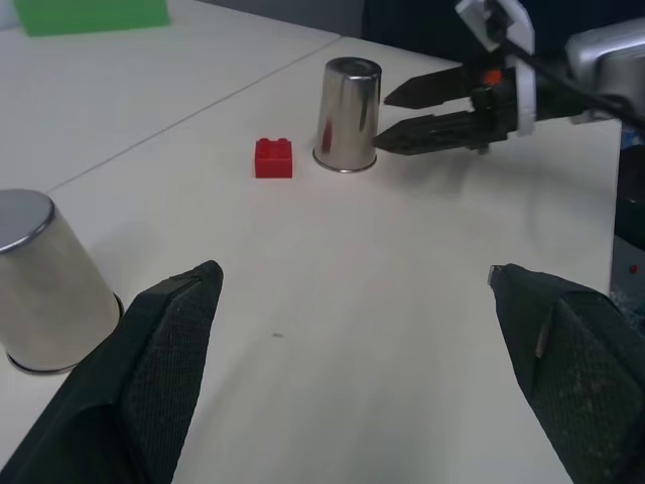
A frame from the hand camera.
Which is more close to camera, pixel (329, 36) or pixel (577, 256)?
A: pixel (329, 36) B: pixel (577, 256)
-> B
How far are pixel (569, 355) and pixel (577, 256) from each other?
A: 121 millimeters B: 256 millimeters
-> B
Depth estimate for pixel (206, 273), please.
A: 95 millimeters B: 55 millimeters C: 32 millimeters
-> A
Tell me the distance from the camera to pixel (569, 355).
A: 69 millimeters B: 36 millimeters C: 19 millimeters
-> A
Tell me the distance between pixel (574, 300) and pixel (206, 273).
A: 77 millimeters B: 132 millimeters
-> A
does pixel (429, 189) exceed 600 millimeters in distance from the camera
A: Yes B: No
-> B
Tell me the distance from the camera to pixel (527, 114).
A: 149 millimeters B: 259 millimeters C: 86 millimeters
-> B
What is the depth value of pixel (574, 300)?
A: 38 millimeters B: 72 millimeters
-> B
